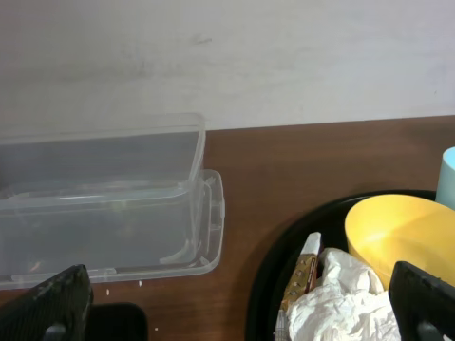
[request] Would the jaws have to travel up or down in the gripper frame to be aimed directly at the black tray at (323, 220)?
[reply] Move down.
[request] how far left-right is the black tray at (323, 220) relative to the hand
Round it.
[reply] For the black tray at (323, 220): 9 cm right.
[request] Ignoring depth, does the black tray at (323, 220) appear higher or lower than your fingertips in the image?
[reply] The black tray at (323, 220) is higher in the image.
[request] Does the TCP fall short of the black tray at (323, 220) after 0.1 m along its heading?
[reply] yes
